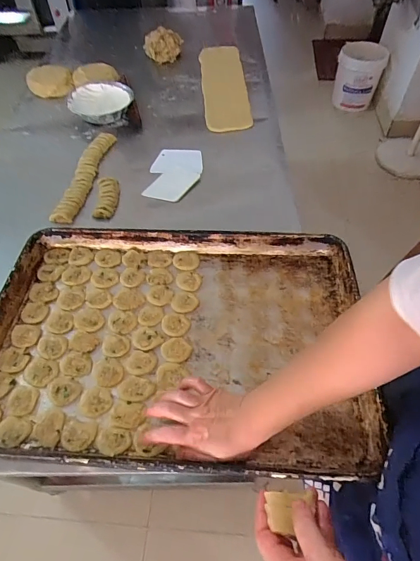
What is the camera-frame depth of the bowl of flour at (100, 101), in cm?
94.5
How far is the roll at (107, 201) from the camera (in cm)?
76.0
